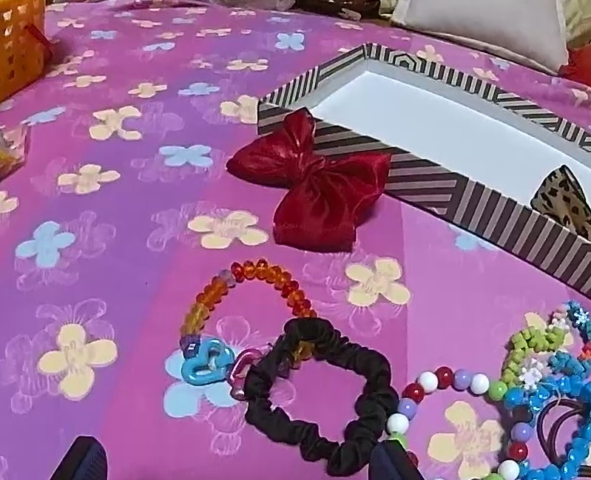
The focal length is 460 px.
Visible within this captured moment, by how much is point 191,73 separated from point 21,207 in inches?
10.08

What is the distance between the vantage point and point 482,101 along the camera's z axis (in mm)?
438

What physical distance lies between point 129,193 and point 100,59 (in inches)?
12.21

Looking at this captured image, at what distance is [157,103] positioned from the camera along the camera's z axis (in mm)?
392

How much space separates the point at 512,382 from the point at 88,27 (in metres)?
0.673

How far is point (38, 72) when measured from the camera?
0.458 m

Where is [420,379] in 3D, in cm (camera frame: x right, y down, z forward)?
(5.8, 6.0, 19.4)

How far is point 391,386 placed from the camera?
19.6 centimetres

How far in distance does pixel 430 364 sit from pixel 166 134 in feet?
0.858

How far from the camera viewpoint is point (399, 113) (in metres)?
0.413

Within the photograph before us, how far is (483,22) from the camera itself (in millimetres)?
837

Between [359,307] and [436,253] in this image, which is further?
[436,253]

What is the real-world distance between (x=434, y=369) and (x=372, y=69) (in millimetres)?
377

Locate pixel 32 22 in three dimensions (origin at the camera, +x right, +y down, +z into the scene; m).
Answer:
(-0.274, -0.262, 0.409)

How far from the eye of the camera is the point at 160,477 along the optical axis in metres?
0.152

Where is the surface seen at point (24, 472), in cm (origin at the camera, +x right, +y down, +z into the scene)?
(-11.0, 9.1, 14.3)

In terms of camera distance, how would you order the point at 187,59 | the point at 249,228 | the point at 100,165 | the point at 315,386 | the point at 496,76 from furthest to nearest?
the point at 496,76 → the point at 187,59 → the point at 100,165 → the point at 249,228 → the point at 315,386

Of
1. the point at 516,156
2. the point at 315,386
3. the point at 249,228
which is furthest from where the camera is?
the point at 516,156

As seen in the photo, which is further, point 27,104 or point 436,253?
point 27,104

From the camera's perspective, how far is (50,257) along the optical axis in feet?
0.777

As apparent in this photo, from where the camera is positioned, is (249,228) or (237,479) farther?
(249,228)

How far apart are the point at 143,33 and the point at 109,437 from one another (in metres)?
0.577

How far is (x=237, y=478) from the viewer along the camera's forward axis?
156mm
